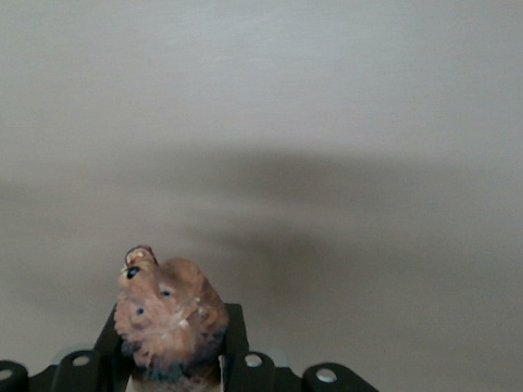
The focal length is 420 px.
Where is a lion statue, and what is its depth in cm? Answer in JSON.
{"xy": [166, 321], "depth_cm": 12.8}
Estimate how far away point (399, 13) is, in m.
0.251
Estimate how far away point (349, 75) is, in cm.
26.2
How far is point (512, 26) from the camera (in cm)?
24.2
